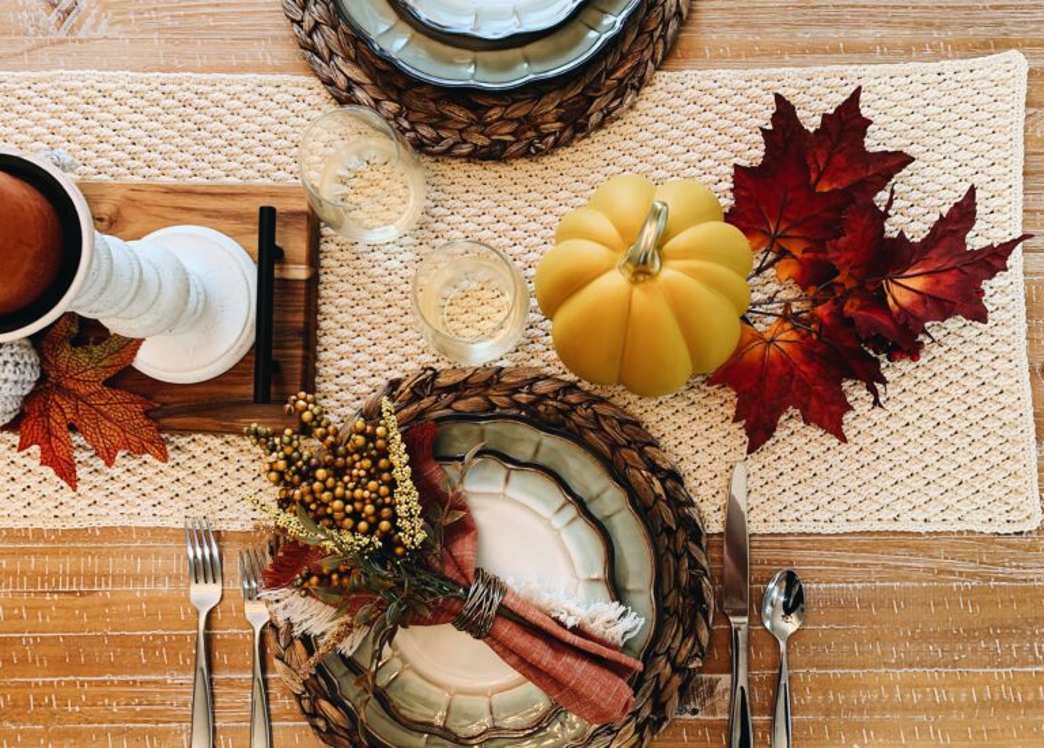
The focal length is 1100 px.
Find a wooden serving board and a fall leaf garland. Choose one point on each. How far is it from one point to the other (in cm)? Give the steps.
Wooden serving board: pixel (288, 291), depth: about 86.5 cm
Fall leaf garland: pixel (840, 274), depth: about 85.0 cm
Offset in the image plane: about 43.1 cm
Depth offset = 86.5 - 85.0 = 1.5 cm
Total distance = sqrt(offset in the image plane^2 + depth offset^2) = sqrt(43.1^2 + 1.5^2) = 43.1 cm
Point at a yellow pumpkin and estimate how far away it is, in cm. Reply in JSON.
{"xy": [645, 286], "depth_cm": 76.6}
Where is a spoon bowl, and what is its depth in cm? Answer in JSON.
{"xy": [783, 604], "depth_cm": 86.7}
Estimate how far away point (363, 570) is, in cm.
75.8
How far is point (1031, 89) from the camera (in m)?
0.90
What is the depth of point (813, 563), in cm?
88.0
